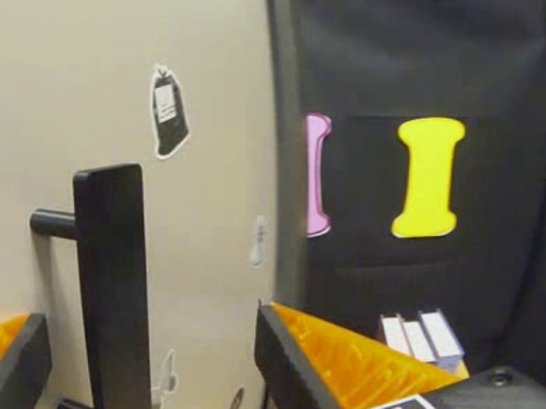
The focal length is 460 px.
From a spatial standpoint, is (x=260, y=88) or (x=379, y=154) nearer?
(x=260, y=88)

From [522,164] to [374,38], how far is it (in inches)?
19.19

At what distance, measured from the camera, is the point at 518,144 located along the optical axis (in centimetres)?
94.3

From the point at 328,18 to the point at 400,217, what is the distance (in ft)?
1.695

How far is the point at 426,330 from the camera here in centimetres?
64.7

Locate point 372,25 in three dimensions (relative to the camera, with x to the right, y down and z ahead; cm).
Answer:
(23.9, -42.3, 90.2)

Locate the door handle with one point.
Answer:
(113, 313)

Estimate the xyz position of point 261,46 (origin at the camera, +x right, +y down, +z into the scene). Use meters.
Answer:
(-0.005, -0.153, 0.368)

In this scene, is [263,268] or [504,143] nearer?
[263,268]

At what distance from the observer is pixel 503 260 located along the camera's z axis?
99.9cm

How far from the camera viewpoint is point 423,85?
93.1 cm

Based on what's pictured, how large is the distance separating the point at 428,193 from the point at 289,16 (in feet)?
2.316

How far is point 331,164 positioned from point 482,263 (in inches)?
18.75

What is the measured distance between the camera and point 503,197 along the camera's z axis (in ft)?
3.186

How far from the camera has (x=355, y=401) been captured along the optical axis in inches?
4.09

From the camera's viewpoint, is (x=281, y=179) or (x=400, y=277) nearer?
(x=281, y=179)

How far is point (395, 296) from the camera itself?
1036mm

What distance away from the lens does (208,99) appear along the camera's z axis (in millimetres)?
268
